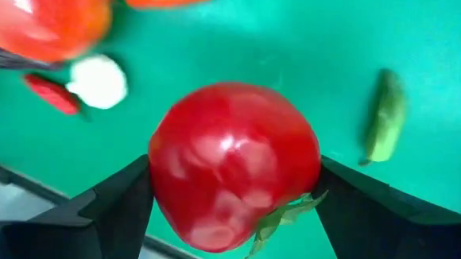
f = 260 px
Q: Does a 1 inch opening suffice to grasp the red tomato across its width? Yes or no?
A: no
